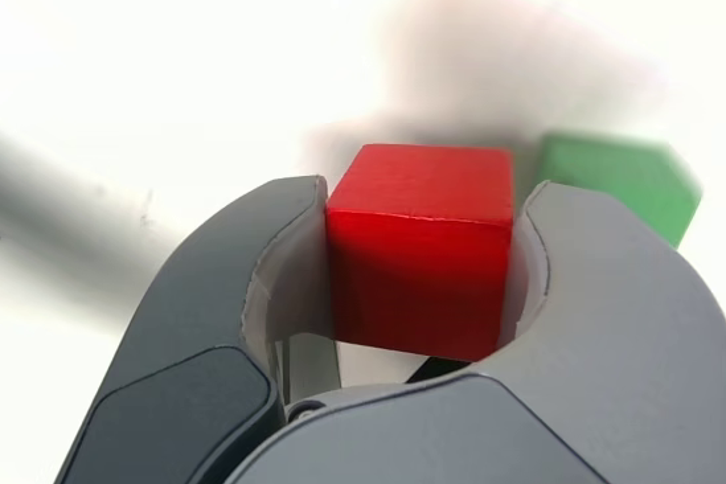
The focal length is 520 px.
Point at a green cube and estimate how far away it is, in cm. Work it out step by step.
Pixel: (643, 175)
Edges: (546, 138), (696, 207)
Size in pixels = √((696 - 546)² + (207 - 138)²) = 165 px
Actual size ≈ 5.4 cm
Distance from the camera = focal length × actual size / size in pixels = 520 × 5.4 / 165 = 17.0 cm
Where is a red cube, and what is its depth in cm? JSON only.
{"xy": [393, 267], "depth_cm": 11.4}
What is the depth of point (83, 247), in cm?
27.5
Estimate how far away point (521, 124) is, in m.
0.19
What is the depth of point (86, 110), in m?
0.23
